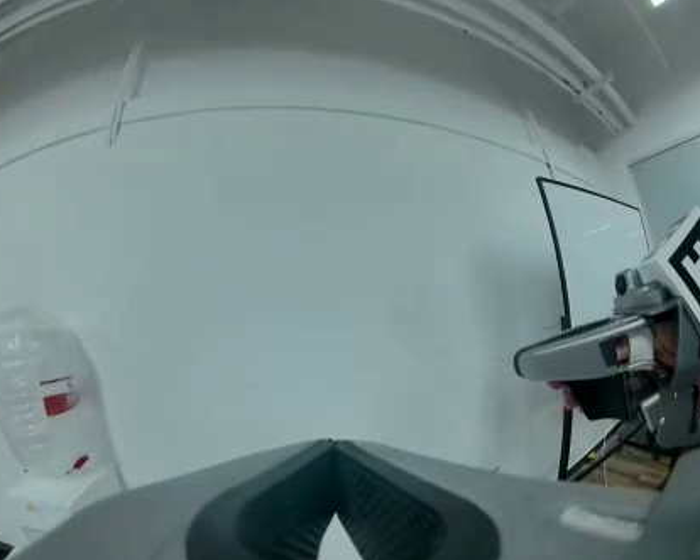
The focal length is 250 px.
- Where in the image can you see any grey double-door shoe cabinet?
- Can't see any grey double-door shoe cabinet
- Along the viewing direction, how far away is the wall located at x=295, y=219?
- 88.2 centimetres
